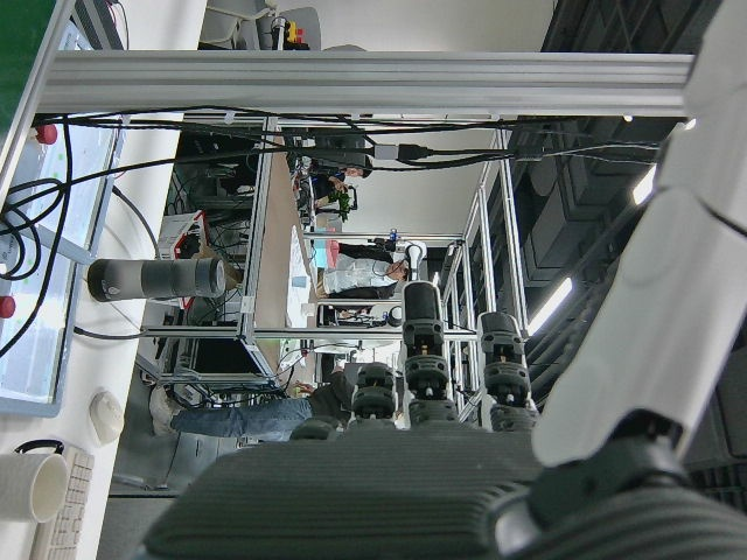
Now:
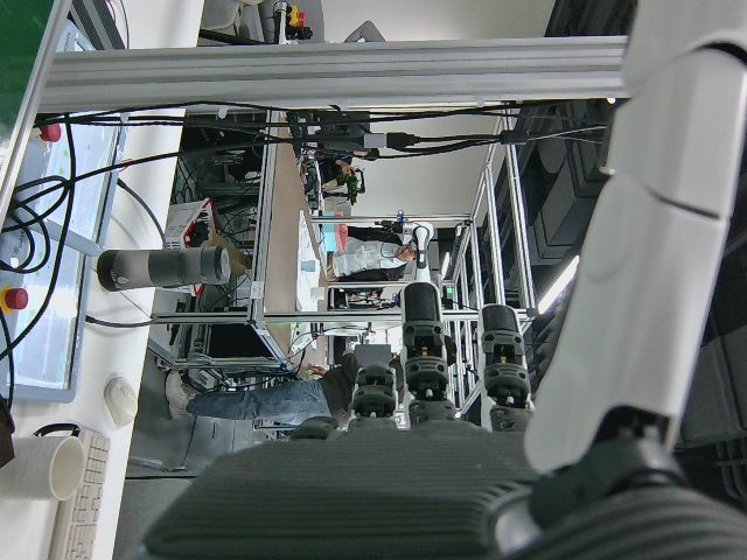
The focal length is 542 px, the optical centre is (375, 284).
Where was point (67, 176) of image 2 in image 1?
[62, 179]
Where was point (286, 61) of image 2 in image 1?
[298, 67]
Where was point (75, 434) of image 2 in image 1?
[58, 451]
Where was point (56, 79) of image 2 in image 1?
[58, 78]
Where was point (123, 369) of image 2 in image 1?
[110, 383]
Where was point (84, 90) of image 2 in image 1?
[86, 90]
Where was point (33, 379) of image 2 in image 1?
[16, 392]
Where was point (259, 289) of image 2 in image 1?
[250, 304]
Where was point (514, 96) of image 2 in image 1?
[530, 110]
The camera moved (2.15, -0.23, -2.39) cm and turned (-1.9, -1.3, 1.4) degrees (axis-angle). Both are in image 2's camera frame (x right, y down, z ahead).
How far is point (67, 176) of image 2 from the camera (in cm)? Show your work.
In image 1: (62, 179)
Lens distortion: small
With the camera's turn undone = (62, 179) rotated by (1.9, 1.3, -1.4) degrees = (73, 169)
Disparity in y = 169 − 176 = -7 px, too small to triangulate
Depth by eye ≈ 79.3 cm
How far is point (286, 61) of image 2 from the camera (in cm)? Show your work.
In image 1: (298, 67)
Lens distortion: small
With the camera's turn undone = (298, 67) rotated by (1.9, 1.3, -1.4) degrees = (304, 48)
Disparity in x = 304 − 286 = 18 px
Pixels from centre = 304 − 375 = -71 px
Depth = (focal length × move right − pixels from centre × move ahead) / disparity = (542 × 2.15 − (-71) × (-2.39)) / 18 = (1165.3 − 169.69) / 18 = 995.61 / 18 = 55.3 cm
